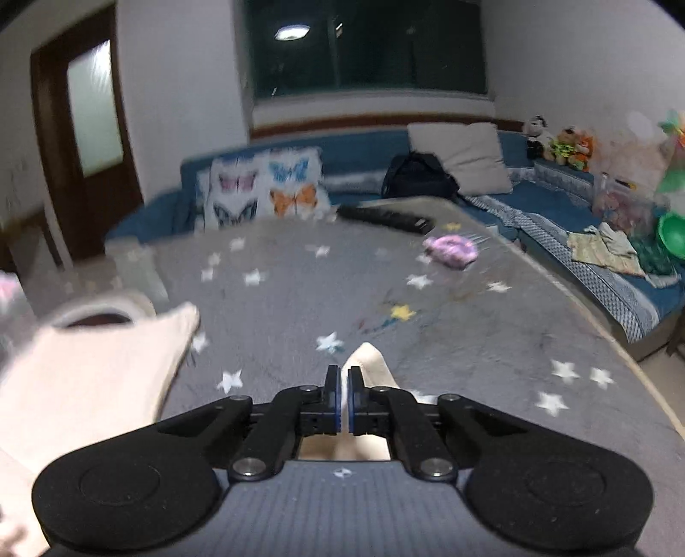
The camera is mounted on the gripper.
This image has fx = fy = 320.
[request] Verify: the surface at (479,60) has smaller depth from the camera than the surface at (502,227). Reply YES or NO.
[reply] NO
[request] Estimate the true distance between the surface at (310,484) and the surface at (424,37). [feet]
[reply] 9.8 feet
[request] Range to the surface at (424,37)? [feet]
[reply] 6.4 feet
[request] The surface at (131,152) is how far from the camera? [feet]
[reply] 5.1 feet
[request] Which is nearer in depth, the surface at (310,484) or the surface at (232,115)?
[reply] The surface at (310,484)
